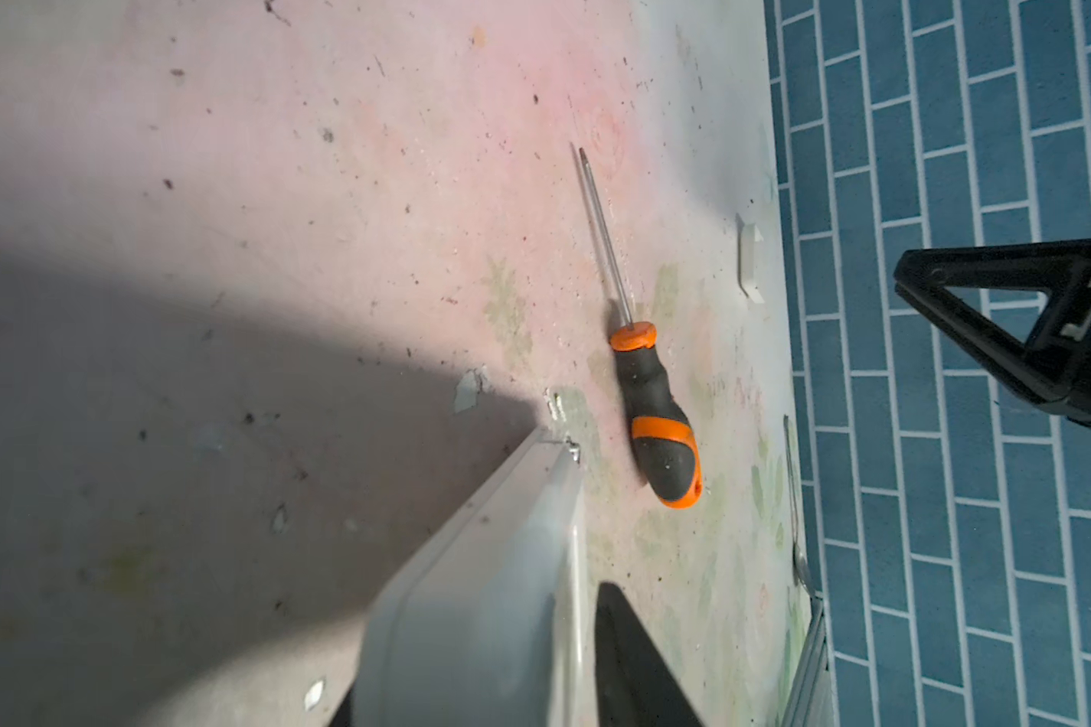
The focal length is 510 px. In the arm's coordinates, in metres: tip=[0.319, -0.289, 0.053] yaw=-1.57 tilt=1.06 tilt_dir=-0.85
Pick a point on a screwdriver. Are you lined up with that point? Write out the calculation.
Screwdriver: pixel (663, 445)
Spot straight below the gripper: (503, 609)
Offset right in the image ≈ 0.141 m
Offset up in the image ≈ 0.015 m
Image right, in the arm's axes = (cos(yaw), sin(yaw)) = (cos(-1.57), sin(-1.57)) = (0.001, -1.000)
Image up, in the arm's axes = (-sin(yaw), cos(yaw)) = (1.000, 0.001)
Move = offset right · image right + offset up · image up = 0.141 · (0.001, -1.000) + 0.015 · (1.000, 0.001) = (0.015, -0.141) m
Target = tip + move = (0.319, -0.289) + (0.015, -0.141) = (0.334, -0.430) m
Distance to move = √(0.015² + (-0.141)²) = 0.142 m
Lined up (within 0.02 m)? 0.142 ≥ 0.02, so no
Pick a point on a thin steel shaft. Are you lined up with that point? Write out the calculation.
Thin steel shaft: pixel (582, 148)
Spot straight below the gripper: (503, 609)
Offset right in the image ≈ 0.097 m
Offset up in the image ≈ 0.127 m
Image right, in the arm's axes = (cos(yaw), sin(yaw)) = (cos(-1.57), sin(-1.57)) = (0.001, -1.000)
Image up, in the arm's axes = (-sin(yaw), cos(yaw)) = (1.000, 0.001)
Move = offset right · image right + offset up · image up = 0.097 · (0.001, -1.000) + 0.127 · (1.000, 0.001) = (0.127, -0.097) m
Target = tip + move = (0.319, -0.289) + (0.127, -0.097) = (0.446, -0.386) m
Distance to move = √(0.127² + (-0.097)²) = 0.160 m
Lined up (within 0.02 m)? 0.160 ≥ 0.02, so no
